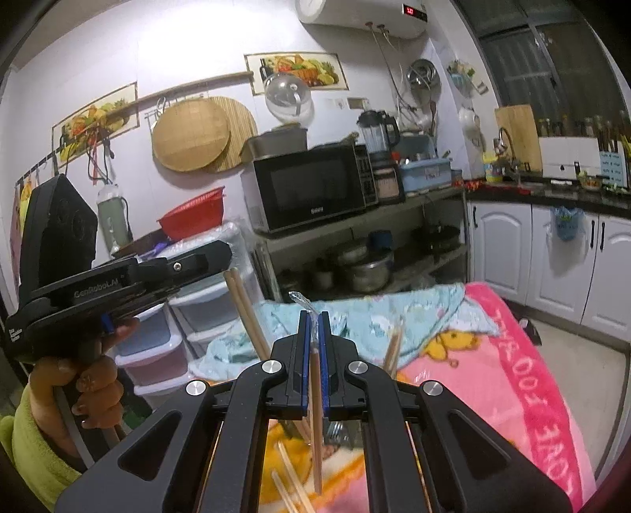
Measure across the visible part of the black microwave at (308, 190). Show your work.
Actual span ≈ 25.7 cm
Opposite edges: (300, 151), (316, 221)
Apparent span = √((316 - 300)² + (221 - 151)²) = 72 px
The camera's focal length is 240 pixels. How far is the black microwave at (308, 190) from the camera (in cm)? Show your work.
Depth = focal length · actual span / apparent span = 240 · 25.7 / 72 = 85.7 cm
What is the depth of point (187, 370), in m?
0.830
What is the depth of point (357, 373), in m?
0.075
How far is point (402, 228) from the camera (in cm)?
148.4
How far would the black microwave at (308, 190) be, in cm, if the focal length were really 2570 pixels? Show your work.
Depth = focal length · actual span / apparent span = 2570 · 25.7 / 72 = 917.3 cm
